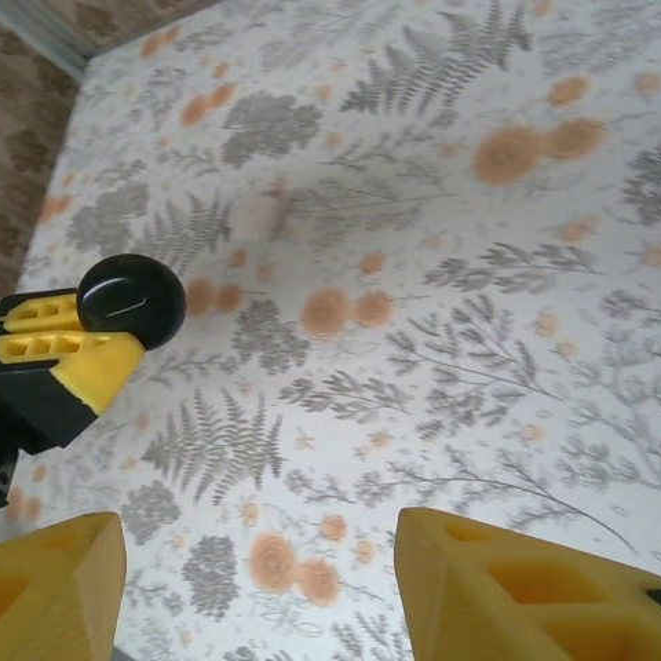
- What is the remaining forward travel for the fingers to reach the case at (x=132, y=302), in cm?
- I'd say 14.7 cm.
